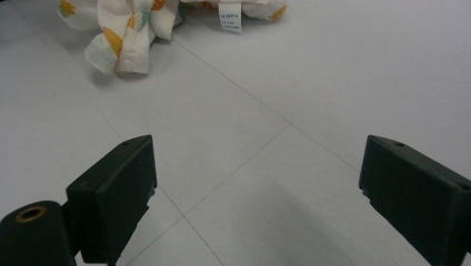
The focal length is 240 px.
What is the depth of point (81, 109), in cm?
18.5
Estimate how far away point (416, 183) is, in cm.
6.1
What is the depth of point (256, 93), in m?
0.188
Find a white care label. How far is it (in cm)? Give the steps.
Pixel: (229, 16)
Edges: (220, 18), (240, 18)
Span in pixels = 240 - 220 = 20 px
Real span: about 1.9 cm
Depth = focal length * real span / span in pixels = 240 * 1.9 / 20 = 22.8 cm
